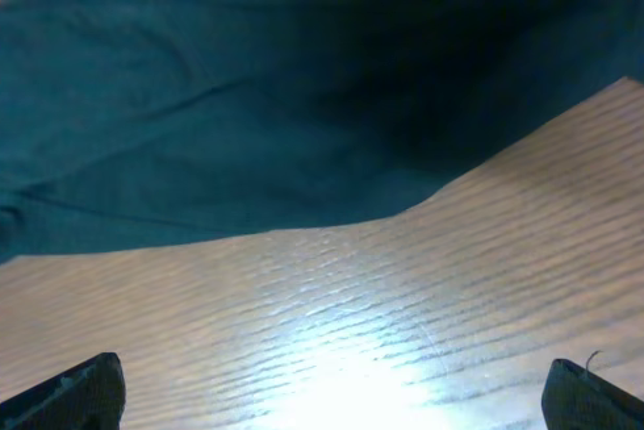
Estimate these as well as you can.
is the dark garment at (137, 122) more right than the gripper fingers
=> nope
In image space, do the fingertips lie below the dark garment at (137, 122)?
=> yep
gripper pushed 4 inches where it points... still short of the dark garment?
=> yep
